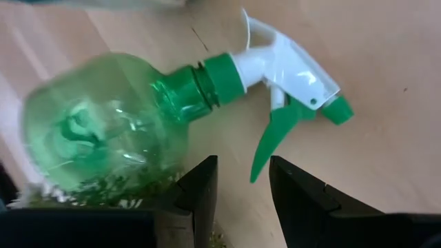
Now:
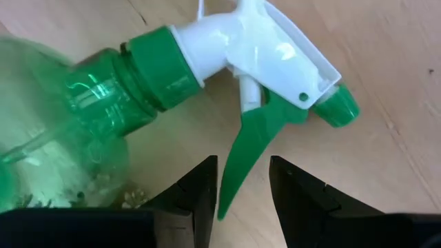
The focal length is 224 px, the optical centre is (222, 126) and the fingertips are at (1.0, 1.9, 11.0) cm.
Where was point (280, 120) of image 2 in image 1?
[297, 116]
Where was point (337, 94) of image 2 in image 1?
[337, 100]
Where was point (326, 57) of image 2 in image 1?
[330, 76]
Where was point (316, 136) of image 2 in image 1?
[321, 132]
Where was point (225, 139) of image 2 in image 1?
[255, 131]
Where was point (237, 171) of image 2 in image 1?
[264, 153]
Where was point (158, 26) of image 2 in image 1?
[220, 52]
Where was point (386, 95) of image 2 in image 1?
[373, 104]
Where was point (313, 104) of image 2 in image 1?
[320, 106]
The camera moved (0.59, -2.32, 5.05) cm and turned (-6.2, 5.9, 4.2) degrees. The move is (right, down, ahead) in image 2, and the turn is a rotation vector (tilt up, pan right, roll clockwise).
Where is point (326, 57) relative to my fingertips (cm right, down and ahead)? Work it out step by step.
Match in image 1: (330, 76)
Lens distortion: small
Corrected for the turn = (330, 76) rotated by (6.2, -5.9, -4.2) degrees = (301, 46)
Disparity in x = 301 − 326 = -25 px
Pixels from centre = 301 − 222 = 79 px
Depth = (focal length × move right − pixels from centre × move ahead) ÷ disparity = (224 × 0.59 − 79 × 5.05) ÷ (-25) = (132.16 − 398.95) ÷ (-25) = -266.79 ÷ (-25) = 10.7 cm
Right of the camera = (x − centre x) × depth ÷ focal length = (326 − 222) × 10.7 ÷ 224 = 5.0 cm
Down from the camera = (y − centre y) × depth ÷ focal length = (57 − 126) × 10.7 ÷ 224 = -3.3 cm
From the fingertips = (right, down, depth) − fingertips = (5.0, -3.3, 10.7) − (1.0, 1.9, 11.0) = (4.0, -5.2, -0.3) cm
Between the fingers? no
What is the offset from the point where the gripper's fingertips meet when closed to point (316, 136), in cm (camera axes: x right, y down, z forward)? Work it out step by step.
Match in image 1: (321, 132)
Lens distortion: small
Corrected for the turn = (321, 132) rotated by (6.2, -5.9, -4.2) degrees = (294, 102)
Disparity in y = 102 − 136 = -34 px
Pixels from centre = 102 − 126 = -24 px
Depth = (focal length × move down − pixels from centre × move ahead) ÷ disparity = (224 × (-2.32) − (-24) × 5.05) ÷ (-34) = (-519.68 − (-121.2)) ÷ (-34) = -398.48 ÷ (-34) = 11.7 cm
Right of the camera = (x − centre x) × depth ÷ focal length = (316 − 222) × 11.7 ÷ 224 = 4.9 cm
Down from the camera = (y − centre y) × depth ÷ focal length = (136 − 126) × 11.7 ÷ 224 = 0.5 cm
From the fingertips = (right, down, depth) − fingertips = (4.9, 0.5, 11.7) − (1.0, 1.9, 11.0) = (3.9, -1.4, 0.7) cm
Between the fingers? maybe
